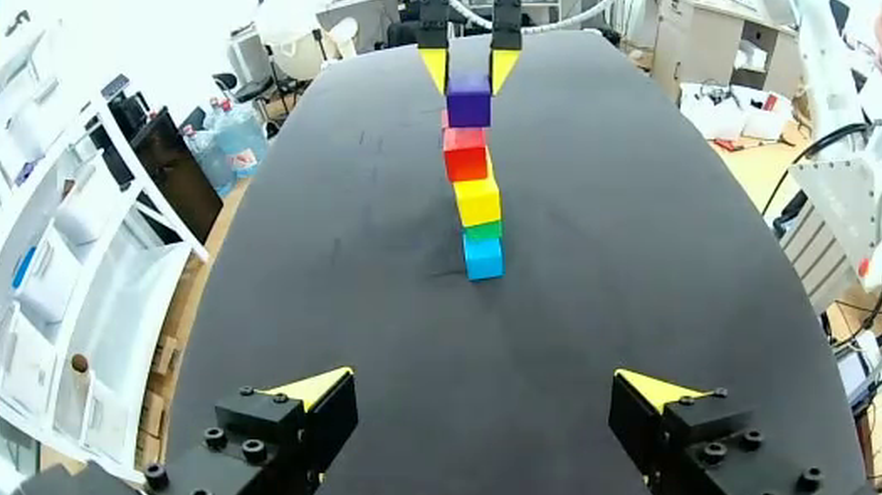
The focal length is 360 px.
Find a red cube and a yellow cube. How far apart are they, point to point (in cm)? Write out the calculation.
Red cube: pixel (462, 145), depth ≈ 24.4 cm
Yellow cube: pixel (477, 195), depth ≈ 25.4 cm
Gap across the image ≈ 3.6 cm
Depth gap = 25.4 − 24.4 = 1.0 cm
Straight-line distance = √(gap across the image² + depth gap²) = √(3.6² + 1.0²) = 3.7 cm
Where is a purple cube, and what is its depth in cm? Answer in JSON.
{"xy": [467, 88], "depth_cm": 22.9}
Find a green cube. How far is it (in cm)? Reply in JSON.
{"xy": [486, 230], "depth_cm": 28.4}
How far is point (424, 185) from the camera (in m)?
0.40
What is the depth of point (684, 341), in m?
0.26
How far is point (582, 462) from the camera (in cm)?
20.8
